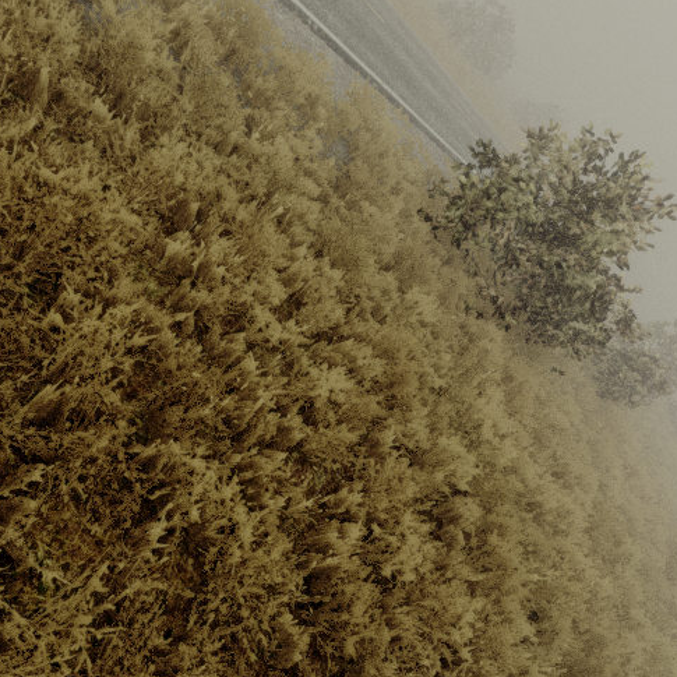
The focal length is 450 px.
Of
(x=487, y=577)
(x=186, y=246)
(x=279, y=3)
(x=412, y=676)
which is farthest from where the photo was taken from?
(x=279, y=3)

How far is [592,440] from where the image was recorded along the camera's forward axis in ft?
32.9

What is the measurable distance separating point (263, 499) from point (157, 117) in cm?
353

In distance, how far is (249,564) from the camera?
2.77 metres

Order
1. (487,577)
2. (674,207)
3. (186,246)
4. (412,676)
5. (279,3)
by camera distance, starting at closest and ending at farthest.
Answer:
(186,246) < (412,676) < (487,577) < (674,207) < (279,3)

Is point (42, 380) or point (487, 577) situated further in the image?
point (487, 577)

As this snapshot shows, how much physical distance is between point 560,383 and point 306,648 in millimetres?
9184

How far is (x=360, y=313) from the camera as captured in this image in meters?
5.61

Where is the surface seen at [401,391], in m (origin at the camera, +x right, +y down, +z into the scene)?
(0.66, 0.54, 4.71)

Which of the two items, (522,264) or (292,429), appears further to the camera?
(522,264)

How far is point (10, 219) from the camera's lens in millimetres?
2424

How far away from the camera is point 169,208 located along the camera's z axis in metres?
3.82

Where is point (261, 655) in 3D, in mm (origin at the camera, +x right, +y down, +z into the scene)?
(-491, 2032, 3041)

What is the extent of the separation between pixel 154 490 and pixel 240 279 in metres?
1.78

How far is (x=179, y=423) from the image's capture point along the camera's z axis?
2.92 metres

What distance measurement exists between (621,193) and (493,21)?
2574cm

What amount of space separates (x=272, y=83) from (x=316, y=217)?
1702 mm

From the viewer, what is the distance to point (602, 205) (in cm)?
708

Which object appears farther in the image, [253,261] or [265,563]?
[253,261]

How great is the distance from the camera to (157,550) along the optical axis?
9.21 feet

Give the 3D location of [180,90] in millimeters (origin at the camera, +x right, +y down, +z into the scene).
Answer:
(-1680, -2661, 4640)

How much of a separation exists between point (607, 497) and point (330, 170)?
28.4 feet

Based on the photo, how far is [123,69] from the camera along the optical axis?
11.9 ft
